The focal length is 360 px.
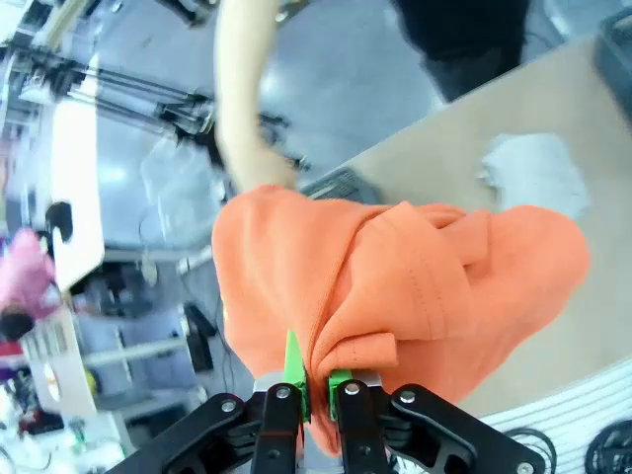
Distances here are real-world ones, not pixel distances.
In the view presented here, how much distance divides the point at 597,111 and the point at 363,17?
1572 millimetres

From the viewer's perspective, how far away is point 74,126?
1545 mm

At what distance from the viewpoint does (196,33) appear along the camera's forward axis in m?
2.411

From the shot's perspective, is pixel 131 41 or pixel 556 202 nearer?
pixel 556 202

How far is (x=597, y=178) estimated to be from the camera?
50.3 cm

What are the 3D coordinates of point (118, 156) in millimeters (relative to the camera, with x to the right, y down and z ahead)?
(-1793, -741, 2863)

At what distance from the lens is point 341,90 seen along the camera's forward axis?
176.1 centimetres

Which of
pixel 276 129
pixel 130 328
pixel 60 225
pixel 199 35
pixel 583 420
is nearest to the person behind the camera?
pixel 583 420

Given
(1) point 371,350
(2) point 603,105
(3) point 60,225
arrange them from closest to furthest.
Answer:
(1) point 371,350 < (2) point 603,105 < (3) point 60,225

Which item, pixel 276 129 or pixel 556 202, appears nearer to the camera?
pixel 556 202

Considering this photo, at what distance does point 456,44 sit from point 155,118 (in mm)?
1076

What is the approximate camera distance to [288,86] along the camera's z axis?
6.346 ft

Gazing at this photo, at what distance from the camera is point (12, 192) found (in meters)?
4.882

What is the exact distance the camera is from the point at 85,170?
1420 mm

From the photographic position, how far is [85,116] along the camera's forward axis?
4.844 ft

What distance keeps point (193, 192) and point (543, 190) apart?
6.676ft

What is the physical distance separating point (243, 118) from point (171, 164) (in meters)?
2.049

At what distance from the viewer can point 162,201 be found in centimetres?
223.6

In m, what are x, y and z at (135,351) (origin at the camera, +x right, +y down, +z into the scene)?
(-1.066, 0.675, 1.874)

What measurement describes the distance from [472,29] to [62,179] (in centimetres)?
195.0

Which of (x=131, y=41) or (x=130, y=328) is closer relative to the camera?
(x=130, y=328)

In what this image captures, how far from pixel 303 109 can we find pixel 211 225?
0.846m

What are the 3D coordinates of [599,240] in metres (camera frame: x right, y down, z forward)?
(0.516, 0.005, 0.501)
